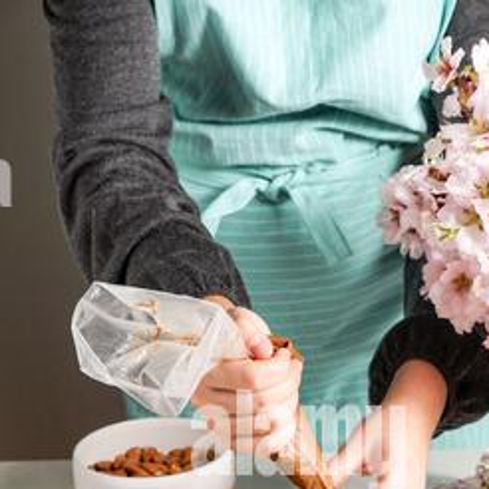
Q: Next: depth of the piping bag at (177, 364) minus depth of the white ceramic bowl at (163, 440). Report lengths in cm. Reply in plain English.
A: About -38 cm.
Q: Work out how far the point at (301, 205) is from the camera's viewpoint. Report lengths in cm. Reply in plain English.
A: I'd estimate 188 cm.
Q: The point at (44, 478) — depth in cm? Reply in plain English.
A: Around 182 cm.
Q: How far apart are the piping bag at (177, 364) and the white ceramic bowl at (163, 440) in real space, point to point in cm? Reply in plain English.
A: Roughly 38 cm in a straight line.
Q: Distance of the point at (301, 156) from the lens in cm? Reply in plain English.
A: 187 cm or so.
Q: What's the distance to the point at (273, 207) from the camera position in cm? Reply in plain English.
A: 191 cm, roughly.
